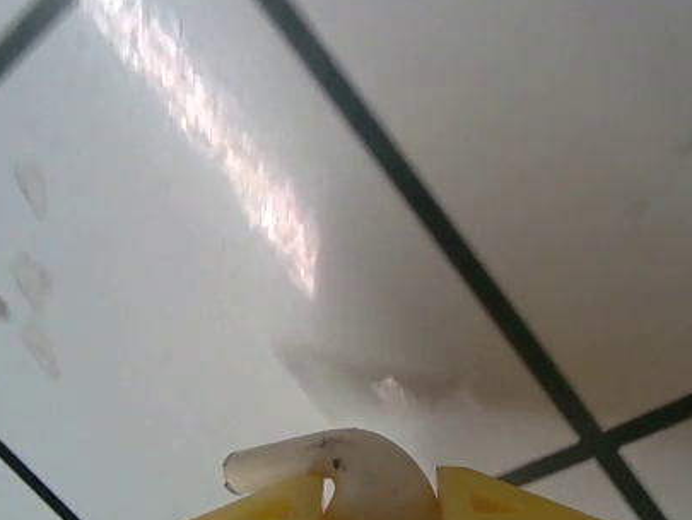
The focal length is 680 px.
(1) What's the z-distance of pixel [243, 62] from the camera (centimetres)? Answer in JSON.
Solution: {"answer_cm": 9}
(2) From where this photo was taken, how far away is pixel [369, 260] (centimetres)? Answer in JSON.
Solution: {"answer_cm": 10}
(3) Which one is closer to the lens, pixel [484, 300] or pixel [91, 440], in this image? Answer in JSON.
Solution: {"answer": "pixel [484, 300]"}
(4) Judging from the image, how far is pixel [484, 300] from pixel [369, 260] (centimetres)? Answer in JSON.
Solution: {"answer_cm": 2}
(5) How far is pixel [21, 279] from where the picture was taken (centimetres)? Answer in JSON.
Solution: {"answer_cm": 12}
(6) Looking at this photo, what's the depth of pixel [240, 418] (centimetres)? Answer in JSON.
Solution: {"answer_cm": 12}
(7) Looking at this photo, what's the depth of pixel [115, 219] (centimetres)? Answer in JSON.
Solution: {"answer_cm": 11}
